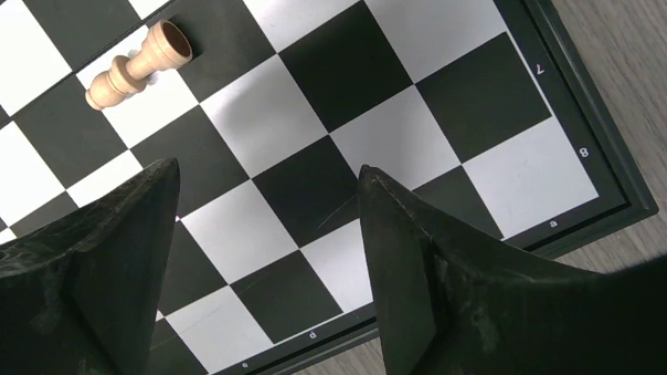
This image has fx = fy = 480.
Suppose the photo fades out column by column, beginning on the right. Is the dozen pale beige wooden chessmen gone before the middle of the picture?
no

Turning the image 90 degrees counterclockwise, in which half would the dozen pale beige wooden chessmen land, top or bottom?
bottom

